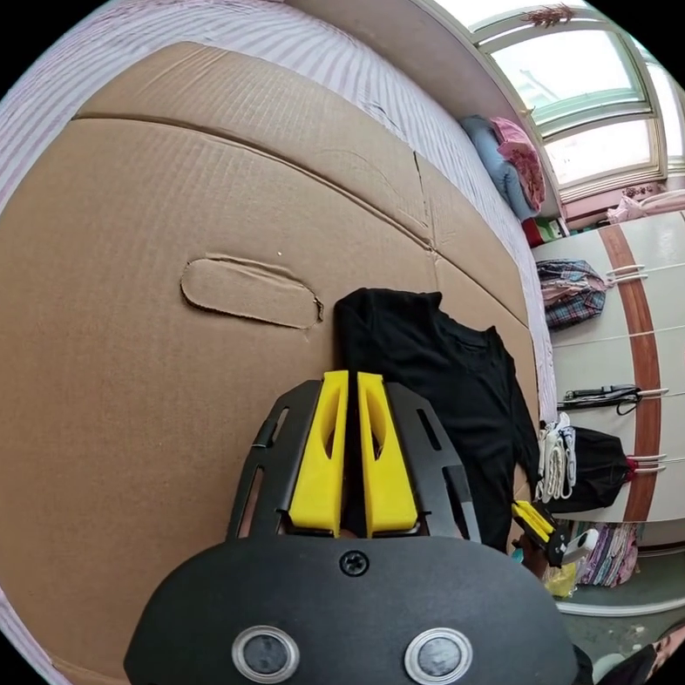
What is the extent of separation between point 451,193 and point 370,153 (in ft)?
1.06

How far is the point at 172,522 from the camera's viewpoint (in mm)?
121

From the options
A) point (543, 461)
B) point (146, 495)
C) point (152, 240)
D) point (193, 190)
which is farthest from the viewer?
point (543, 461)

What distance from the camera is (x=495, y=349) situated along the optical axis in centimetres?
52.3

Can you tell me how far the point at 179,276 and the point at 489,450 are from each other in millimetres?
574

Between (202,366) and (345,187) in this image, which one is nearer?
(202,366)

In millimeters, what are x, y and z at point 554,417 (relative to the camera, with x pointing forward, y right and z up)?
(1164, 1366, -437)

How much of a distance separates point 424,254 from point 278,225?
27.4 cm

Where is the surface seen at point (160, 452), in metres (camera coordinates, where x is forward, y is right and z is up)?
(0.133, -0.129, -0.073)

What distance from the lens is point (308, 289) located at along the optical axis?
0.24m

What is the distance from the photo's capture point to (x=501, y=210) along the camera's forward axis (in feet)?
3.77

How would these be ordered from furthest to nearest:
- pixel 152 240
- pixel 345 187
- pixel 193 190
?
pixel 345 187, pixel 193 190, pixel 152 240

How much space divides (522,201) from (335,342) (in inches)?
81.13

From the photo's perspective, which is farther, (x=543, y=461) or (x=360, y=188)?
(x=543, y=461)

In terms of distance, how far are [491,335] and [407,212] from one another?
1.100 feet

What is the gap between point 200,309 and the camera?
0.17 metres

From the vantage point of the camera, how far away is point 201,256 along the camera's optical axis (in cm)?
18.2

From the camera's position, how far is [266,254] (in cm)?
22.1

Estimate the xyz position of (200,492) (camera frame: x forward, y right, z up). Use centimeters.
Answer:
(14.2, -10.7, -10.8)

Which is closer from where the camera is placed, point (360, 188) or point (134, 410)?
point (134, 410)

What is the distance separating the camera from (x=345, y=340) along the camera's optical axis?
0.805 feet

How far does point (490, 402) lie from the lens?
0.46m

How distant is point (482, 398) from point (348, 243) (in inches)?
15.18
